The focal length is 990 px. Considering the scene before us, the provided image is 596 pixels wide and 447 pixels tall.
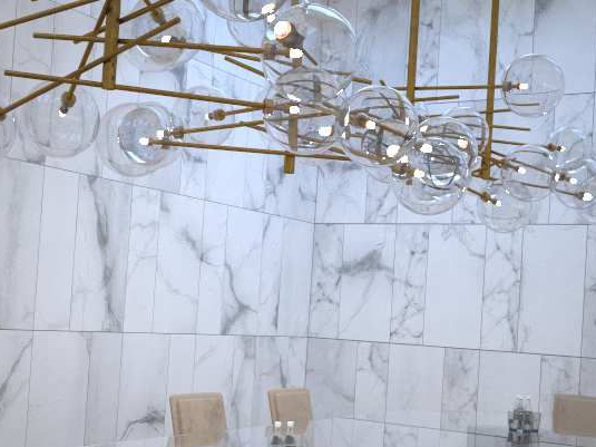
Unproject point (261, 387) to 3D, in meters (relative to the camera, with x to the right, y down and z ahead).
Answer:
(-0.38, 1.67, 10.02)

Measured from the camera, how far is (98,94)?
804 cm

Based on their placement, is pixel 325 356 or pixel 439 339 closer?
pixel 439 339

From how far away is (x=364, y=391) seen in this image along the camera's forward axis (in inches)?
407

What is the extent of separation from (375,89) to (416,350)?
7.02 metres

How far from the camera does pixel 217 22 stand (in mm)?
9402

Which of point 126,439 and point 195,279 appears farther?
point 195,279

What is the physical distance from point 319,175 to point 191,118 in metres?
6.66

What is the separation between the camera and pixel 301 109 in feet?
10.3

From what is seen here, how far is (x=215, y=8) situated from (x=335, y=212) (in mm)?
8236

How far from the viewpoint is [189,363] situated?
355 inches

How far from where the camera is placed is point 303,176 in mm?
10707

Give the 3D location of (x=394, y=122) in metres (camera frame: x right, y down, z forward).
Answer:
(0.32, -0.33, 3.31)

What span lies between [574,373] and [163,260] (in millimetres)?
3972

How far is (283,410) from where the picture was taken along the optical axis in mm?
6364

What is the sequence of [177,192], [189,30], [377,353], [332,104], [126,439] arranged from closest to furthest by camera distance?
[332,104] < [189,30] < [126,439] < [177,192] < [377,353]

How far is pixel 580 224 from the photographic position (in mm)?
9367

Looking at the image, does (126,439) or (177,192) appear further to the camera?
(177,192)

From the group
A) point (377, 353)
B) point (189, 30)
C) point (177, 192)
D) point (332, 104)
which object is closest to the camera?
point (332, 104)

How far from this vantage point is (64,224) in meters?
7.70

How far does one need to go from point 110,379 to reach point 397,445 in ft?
12.0

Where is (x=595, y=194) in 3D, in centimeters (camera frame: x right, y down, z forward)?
(156, -15, 520)

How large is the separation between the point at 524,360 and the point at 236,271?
2.92 meters
